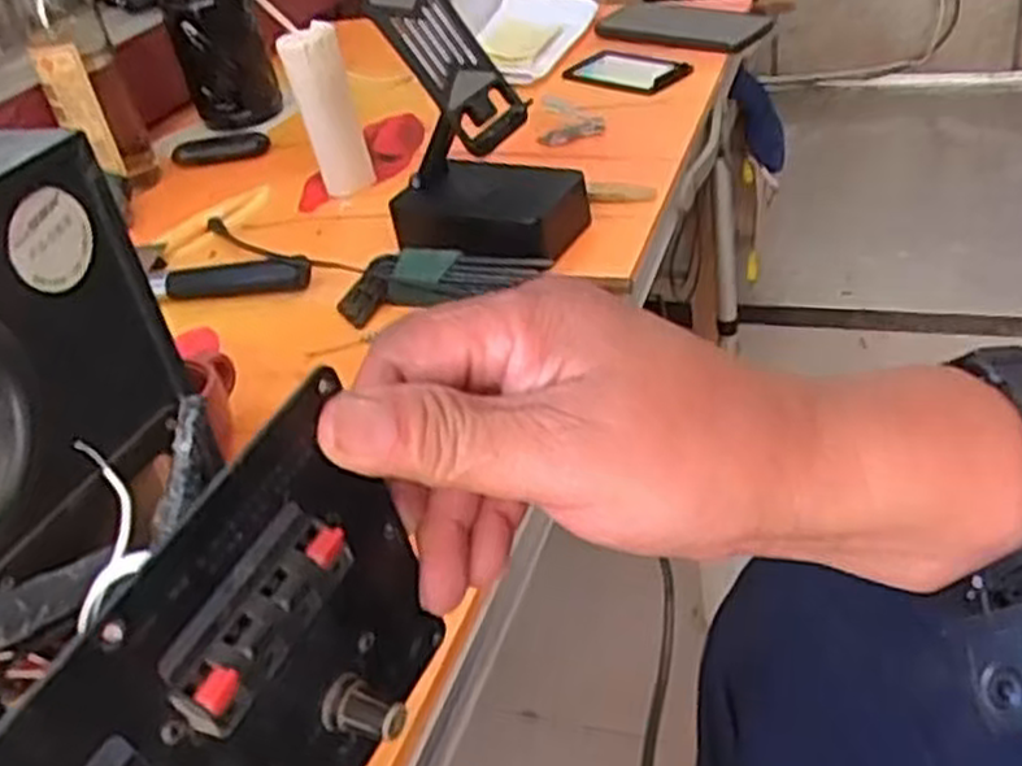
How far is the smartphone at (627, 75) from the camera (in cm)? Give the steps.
Edges: (563, 77), (691, 67)
True size across the line of sight ≈ 11.8 cm
Size in pixels = √((691 − 563)² + (77 − 67)²) = 128 px
Focal length ≈ 980 px
Distance = focal length × true size ÷ size in pixels = 980 × 11.8 ÷ 128 = 90.3 cm
